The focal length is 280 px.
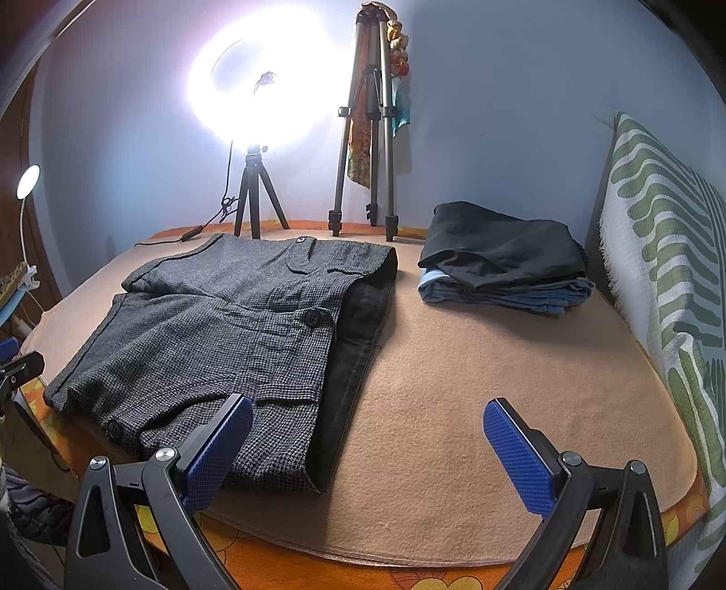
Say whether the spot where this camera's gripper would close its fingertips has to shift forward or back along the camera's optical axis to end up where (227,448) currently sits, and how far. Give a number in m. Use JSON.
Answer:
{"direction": "back", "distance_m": 0.048}

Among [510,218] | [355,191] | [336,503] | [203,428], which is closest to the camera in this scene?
[203,428]

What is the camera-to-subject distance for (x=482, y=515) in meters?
0.141

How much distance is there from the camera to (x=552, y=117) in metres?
0.381

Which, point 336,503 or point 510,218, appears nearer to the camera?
point 336,503

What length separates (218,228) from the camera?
2.012ft

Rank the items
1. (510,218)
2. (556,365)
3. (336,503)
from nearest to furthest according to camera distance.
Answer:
(336,503)
(556,365)
(510,218)

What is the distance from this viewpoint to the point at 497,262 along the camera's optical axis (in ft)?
1.032

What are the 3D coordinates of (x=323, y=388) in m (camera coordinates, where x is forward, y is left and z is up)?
(0.222, 0.035, -0.061)

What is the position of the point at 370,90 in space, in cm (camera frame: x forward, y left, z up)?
(38.0, -0.8, 39.8)

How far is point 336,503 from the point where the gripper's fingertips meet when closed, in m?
0.093

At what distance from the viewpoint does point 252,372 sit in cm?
23.0

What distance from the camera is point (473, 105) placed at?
41.5cm

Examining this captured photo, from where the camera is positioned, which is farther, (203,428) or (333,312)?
(333,312)

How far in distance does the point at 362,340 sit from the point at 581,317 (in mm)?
341

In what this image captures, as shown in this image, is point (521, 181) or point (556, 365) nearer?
point (556, 365)

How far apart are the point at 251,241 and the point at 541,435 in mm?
507

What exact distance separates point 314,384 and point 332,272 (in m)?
0.174

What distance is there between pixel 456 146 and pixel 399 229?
0.735 ft

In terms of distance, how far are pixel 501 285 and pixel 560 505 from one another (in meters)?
0.291

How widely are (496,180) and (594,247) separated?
28.4cm

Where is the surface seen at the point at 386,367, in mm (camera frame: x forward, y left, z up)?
(256, -19, -49)

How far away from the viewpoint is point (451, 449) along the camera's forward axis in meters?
0.186

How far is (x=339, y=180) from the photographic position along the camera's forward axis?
47.5 cm

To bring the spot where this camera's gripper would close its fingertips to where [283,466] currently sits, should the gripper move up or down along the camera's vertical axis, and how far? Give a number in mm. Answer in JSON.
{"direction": "down", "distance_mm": 51}

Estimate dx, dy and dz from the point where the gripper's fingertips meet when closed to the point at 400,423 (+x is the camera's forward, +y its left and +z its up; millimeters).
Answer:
(78, -26, -49)

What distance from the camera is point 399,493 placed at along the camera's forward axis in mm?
160
